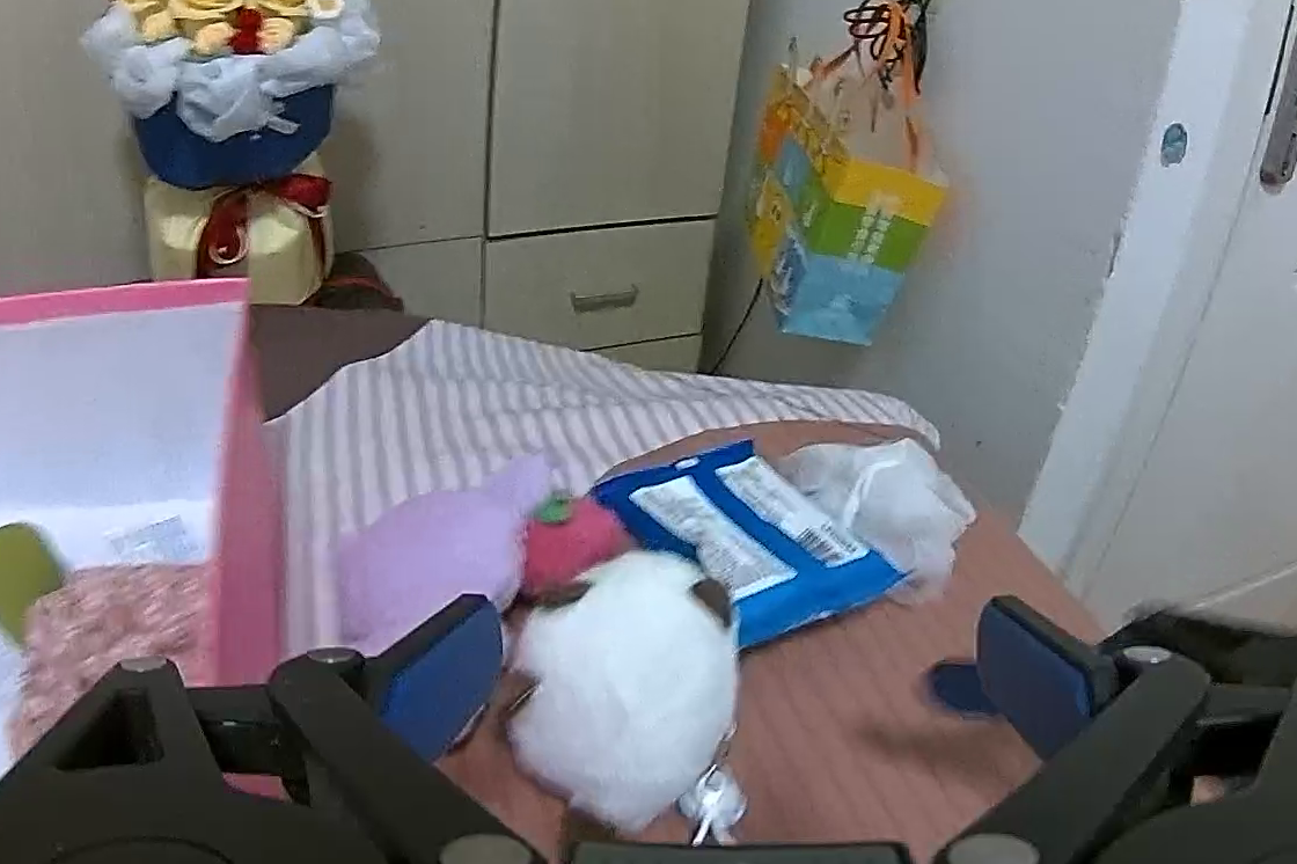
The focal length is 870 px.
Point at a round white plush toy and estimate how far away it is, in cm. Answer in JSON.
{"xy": [630, 712], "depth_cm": 23.8}
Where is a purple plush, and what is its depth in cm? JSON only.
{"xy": [431, 550], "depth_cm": 29.1}
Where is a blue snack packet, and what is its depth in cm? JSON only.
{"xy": [720, 509], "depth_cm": 38.2}
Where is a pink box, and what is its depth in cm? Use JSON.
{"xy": [102, 419], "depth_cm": 30.2}
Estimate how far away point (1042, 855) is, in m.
0.061
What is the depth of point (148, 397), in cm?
30.8
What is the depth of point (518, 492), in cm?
31.4
